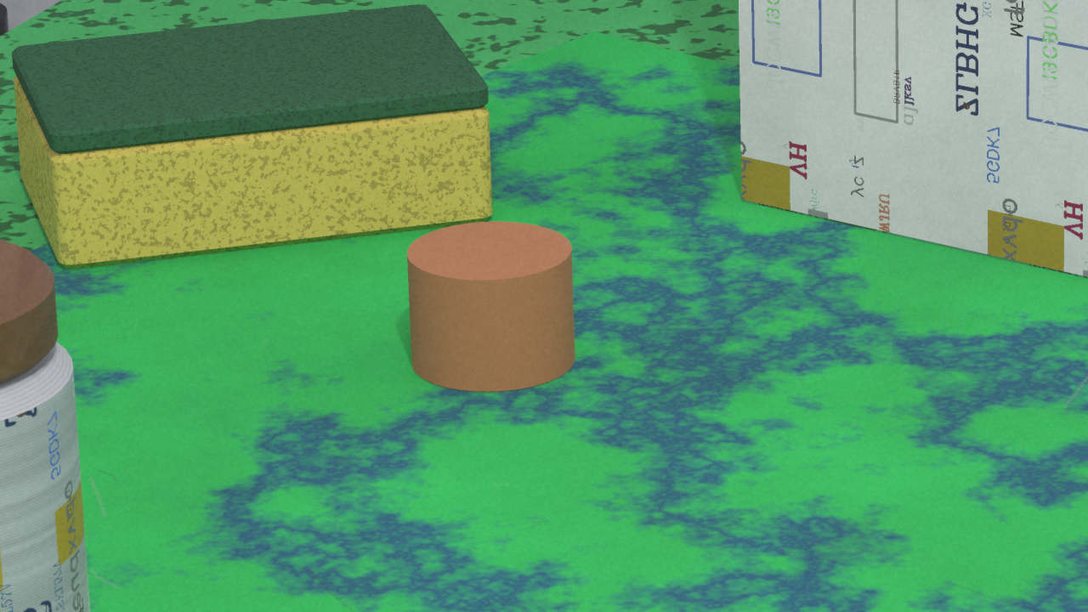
Q1. depth of the cap @ 491,306
(A) 111.8 cm
(B) 64.3 cm
A1. (A)

Q2. what depth is the sponge @ 251,135 at
(A) 59.8 cm
(B) 120.7 cm
A2. (B)

Q3. Need depth of pixel 722,82 from the camera.
(A) 132.7 cm
(B) 209.8 cm
A3. (A)

Q4. How far off is pixel 1001,242 from whoever took this picture?
(A) 119.3 cm
(B) 170.5 cm
(C) 243.7 cm
(D) 348.2 cm
A4. (A)

Q5. Distance of pixel 988,197 from the lens?
(A) 255.8 cm
(B) 119.2 cm
A5. (B)

Q6. Let me check the distance from the sponge @ 251,135 to the cap @ 491,306.
(A) 11.6 cm
(B) 21.7 cm
(C) 6.2 cm
A6. (A)

Q7. distance from camera to pixel 472,383?
(A) 112.6 cm
(B) 226.7 cm
(C) 159.7 cm
A7. (A)

Q8. Check whether the distance from the camera to pixel 386,161 exceeds 160 cm.
(A) Yes
(B) No
A8. (B)

